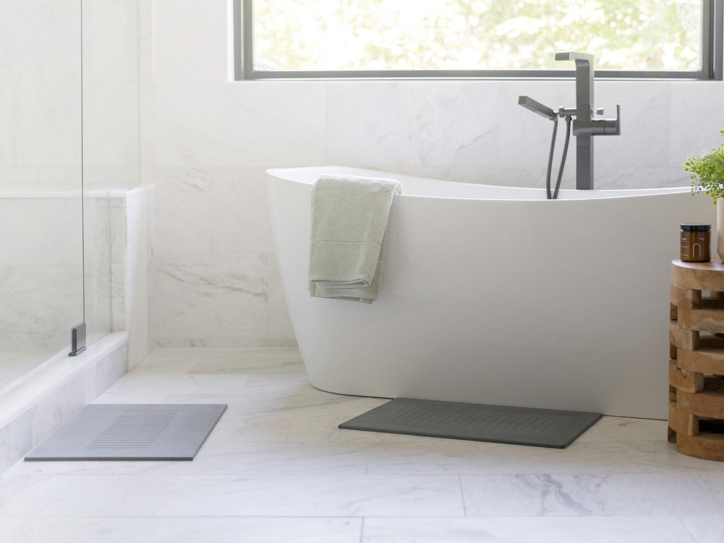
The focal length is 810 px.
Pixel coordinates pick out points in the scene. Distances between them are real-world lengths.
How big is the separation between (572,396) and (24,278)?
1474mm

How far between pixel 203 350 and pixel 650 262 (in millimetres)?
1784

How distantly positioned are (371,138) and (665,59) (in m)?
1.24

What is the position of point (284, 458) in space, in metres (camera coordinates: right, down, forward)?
(-0.18, 0.44, 1.90)

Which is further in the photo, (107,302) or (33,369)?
(107,302)

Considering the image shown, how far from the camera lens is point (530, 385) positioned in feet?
7.40

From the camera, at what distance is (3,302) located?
6.09 ft

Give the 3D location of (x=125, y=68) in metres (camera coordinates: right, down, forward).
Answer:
(-0.87, -0.74, 2.93)

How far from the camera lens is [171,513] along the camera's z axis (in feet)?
5.16

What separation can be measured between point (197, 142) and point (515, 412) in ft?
5.46

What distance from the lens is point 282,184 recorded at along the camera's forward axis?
7.93ft

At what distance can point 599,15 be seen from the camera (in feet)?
10.7

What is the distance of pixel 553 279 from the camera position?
2105 mm

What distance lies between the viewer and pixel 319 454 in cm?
193

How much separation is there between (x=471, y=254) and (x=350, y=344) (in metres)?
0.49

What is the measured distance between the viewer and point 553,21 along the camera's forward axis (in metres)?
3.26

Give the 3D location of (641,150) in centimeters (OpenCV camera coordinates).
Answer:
(108, -47, 314)

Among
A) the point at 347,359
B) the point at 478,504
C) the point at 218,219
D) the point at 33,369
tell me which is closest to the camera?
the point at 478,504

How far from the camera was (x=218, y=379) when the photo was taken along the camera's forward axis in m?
2.68

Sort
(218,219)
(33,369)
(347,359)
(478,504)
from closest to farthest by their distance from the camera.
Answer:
1. (478,504)
2. (33,369)
3. (347,359)
4. (218,219)

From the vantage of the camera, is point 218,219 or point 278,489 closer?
point 278,489

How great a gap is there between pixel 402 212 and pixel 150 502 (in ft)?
3.32

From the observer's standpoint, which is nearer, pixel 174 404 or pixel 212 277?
pixel 174 404
